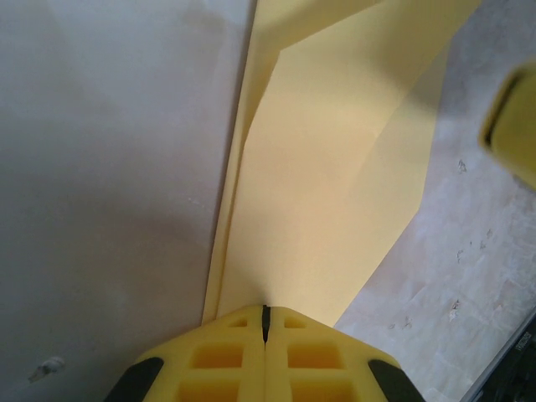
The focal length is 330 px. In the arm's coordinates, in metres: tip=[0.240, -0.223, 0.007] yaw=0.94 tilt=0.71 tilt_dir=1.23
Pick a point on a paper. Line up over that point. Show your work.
Paper: at (328, 194)
Where the gripper would land: (260, 320)
Offset right in the picture ≈ 0.025 m
Offset up in the picture ≈ 0.033 m
Picture right, in the arm's axes = (cos(yaw), sin(yaw)) = (cos(0.94), sin(0.94)) = (0.590, 0.808)
Picture up, in the arm's axes = (-sin(yaw), cos(yaw)) = (-0.808, 0.590)
Move = offset right · picture right + offset up · picture up = 0.025 · (0.590, 0.808) + 0.033 · (-0.808, 0.590) = (-0.012, 0.040) m
Goal = tip + move = (0.240, -0.223) + (-0.012, 0.040) = (0.228, -0.183) m
Distance to move = √((-0.012)² + 0.040²) = 0.042 m
Already lined up (within 0.02 m)? 0.042 ≥ 0.02, so no
